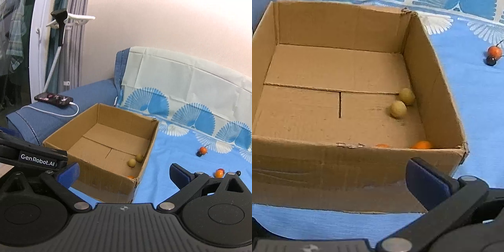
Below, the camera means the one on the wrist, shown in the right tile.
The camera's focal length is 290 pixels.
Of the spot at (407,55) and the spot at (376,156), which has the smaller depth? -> the spot at (376,156)
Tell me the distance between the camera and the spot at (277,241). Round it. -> 6 cm
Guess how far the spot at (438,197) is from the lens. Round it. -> 11 cm
